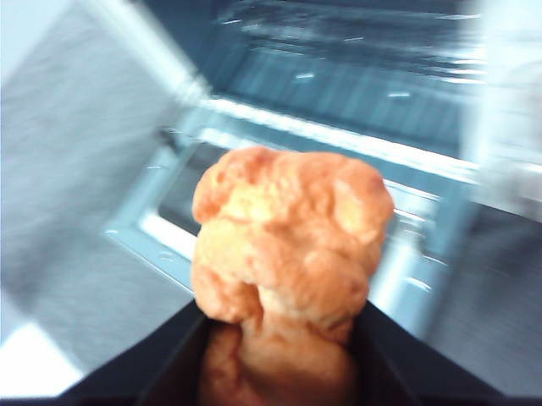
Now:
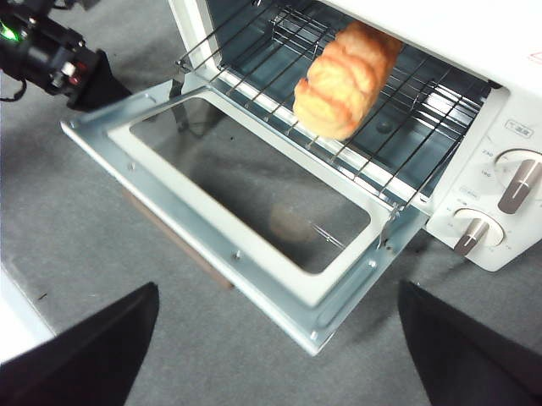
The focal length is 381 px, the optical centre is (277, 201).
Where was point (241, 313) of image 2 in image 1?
hidden
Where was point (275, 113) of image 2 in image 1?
[274, 123]
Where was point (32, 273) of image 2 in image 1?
[87, 351]
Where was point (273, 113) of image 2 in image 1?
[271, 124]
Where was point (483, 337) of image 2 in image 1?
on the gripper
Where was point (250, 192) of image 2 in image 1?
hidden
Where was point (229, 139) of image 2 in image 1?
hidden
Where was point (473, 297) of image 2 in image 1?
out of view
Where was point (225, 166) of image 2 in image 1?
hidden
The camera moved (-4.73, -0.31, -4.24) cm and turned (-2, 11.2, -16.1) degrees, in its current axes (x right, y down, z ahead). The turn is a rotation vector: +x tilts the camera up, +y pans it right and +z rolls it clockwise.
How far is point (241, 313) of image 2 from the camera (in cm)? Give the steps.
In image 1: hidden, so can't triangulate
Estimated depth ~ 34.3 cm
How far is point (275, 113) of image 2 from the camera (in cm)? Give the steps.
In image 1: (274, 123)
Lens distortion: small
Without the rotation = (274, 123) rotated by (2, -11.2, 16.1) degrees = (224, 100)
Disparity in x = 224 - 275 = -51 px
Pixels from centre = 224 - 277 = -53 px
Depth = (focal length * move right - pixels from centre * move ahead) / disparity = (381 * (-4.73) - (-53) * (-4.24)) / (-51) = (-1802.13 - 224.72) / (-51) = -2026.85 / (-51) = 39.7 cm
